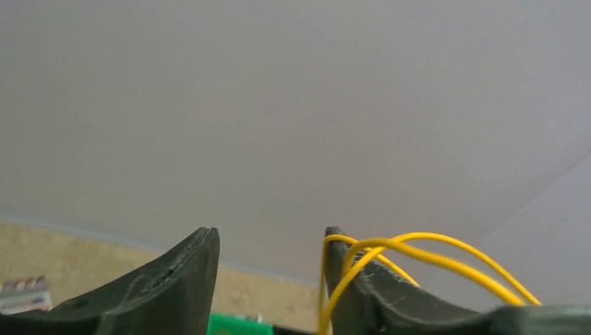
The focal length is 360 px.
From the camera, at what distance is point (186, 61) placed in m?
0.459

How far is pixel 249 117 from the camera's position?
0.531 meters

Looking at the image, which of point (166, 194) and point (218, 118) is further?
point (166, 194)

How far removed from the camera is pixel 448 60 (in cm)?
54.7

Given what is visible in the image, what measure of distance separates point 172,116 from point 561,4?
0.584m

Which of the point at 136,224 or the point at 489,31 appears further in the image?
the point at 136,224

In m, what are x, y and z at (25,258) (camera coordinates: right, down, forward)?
(-0.391, 0.132, 0.513)

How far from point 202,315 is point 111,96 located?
43.1 cm

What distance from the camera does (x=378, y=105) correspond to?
56.9 cm

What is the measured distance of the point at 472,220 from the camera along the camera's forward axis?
84.9 cm

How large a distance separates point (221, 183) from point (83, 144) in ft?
0.687

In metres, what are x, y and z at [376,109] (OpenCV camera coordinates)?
(0.127, -0.090, 0.573)

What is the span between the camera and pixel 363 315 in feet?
0.246

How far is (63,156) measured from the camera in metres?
0.504

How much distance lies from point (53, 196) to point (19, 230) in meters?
0.073

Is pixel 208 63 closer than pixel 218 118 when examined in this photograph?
Yes

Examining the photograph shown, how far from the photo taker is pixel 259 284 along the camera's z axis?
2.466 feet

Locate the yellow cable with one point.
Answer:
[435, 259]
